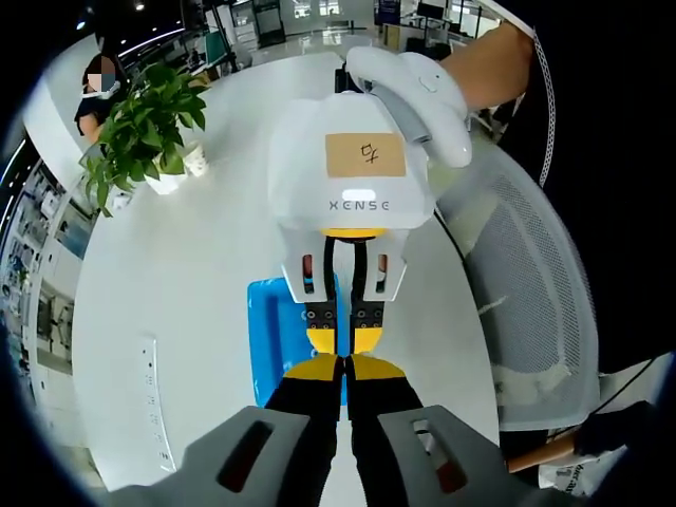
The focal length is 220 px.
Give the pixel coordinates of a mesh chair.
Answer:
(528, 275)

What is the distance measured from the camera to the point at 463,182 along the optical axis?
0.34 m

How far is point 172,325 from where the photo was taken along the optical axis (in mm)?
302

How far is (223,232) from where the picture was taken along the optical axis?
0.38 metres

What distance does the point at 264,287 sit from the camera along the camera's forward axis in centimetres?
28.8

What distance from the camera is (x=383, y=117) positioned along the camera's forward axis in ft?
0.21

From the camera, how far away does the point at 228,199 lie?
0.42m

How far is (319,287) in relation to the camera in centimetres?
14.8

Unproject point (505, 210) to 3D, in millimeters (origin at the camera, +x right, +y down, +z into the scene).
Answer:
(262, -70, 284)

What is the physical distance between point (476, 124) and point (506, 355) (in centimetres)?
232.4

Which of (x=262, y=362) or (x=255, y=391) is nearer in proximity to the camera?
(x=255, y=391)

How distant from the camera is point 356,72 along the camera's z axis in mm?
62

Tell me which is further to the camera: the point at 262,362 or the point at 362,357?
the point at 262,362

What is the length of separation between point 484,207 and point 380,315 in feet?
0.99

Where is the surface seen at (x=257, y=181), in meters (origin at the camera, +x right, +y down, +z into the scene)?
(-0.183, -0.158, 0.438)

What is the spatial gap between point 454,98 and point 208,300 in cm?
39.9

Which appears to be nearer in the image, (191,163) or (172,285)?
(172,285)

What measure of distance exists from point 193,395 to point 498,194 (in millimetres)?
596
